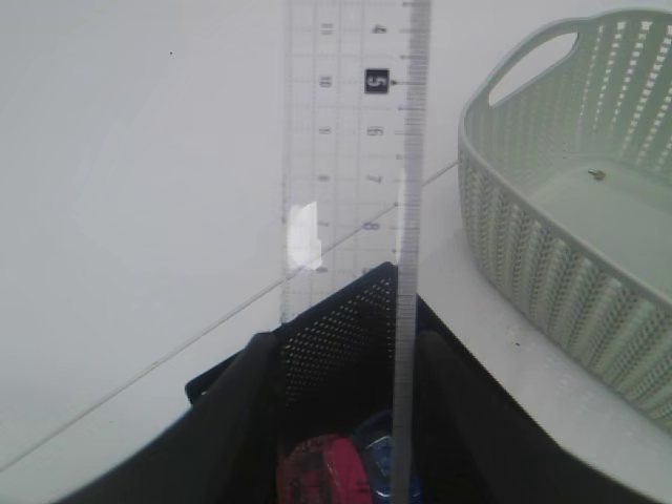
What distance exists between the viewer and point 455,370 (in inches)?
3.86

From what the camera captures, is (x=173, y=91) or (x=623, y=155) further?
(x=173, y=91)

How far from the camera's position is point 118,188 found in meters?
0.350

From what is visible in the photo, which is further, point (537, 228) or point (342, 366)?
point (537, 228)

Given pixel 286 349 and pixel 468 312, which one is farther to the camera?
pixel 468 312

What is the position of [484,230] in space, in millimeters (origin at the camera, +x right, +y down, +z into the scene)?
(67, -2, 236)

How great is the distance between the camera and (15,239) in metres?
0.330

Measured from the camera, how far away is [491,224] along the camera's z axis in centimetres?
22.5

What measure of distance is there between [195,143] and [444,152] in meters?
0.175

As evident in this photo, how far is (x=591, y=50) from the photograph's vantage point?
27.3cm

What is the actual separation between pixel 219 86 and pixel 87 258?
0.569 ft

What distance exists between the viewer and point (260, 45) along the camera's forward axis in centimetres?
44.1

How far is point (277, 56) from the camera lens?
43.0cm

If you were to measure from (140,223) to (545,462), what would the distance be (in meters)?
0.303

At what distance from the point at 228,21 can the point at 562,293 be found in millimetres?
388

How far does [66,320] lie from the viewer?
11.39 inches

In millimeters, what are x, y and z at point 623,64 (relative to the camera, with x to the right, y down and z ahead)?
(154, -92, 281)

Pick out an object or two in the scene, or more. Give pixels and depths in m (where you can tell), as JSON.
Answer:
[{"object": "pen holder", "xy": [336, 336], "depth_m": 0.161}, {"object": "transparent ruler", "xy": [357, 158]}]
